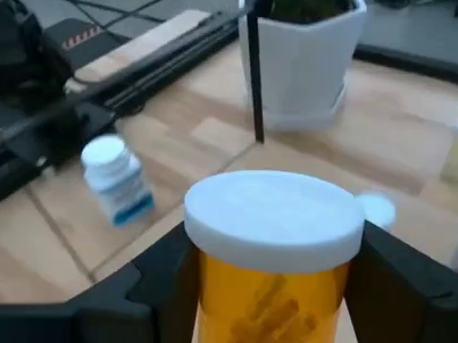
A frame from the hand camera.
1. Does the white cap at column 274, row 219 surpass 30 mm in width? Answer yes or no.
yes
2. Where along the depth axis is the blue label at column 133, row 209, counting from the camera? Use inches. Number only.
14.8
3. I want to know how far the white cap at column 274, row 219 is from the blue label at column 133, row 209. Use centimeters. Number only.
30.8
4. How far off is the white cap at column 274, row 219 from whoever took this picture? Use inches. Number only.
3.5
